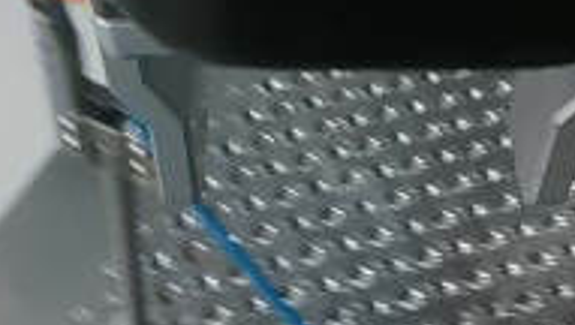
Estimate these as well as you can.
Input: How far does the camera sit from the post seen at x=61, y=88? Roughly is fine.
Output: 22 cm.
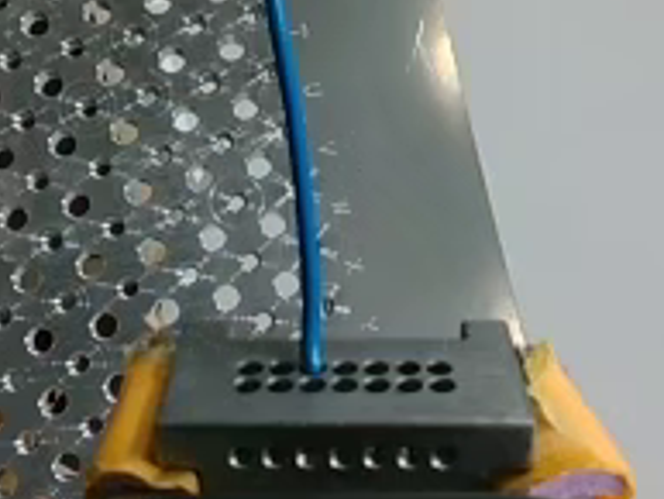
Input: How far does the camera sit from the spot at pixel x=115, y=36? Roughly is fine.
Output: 33 cm.
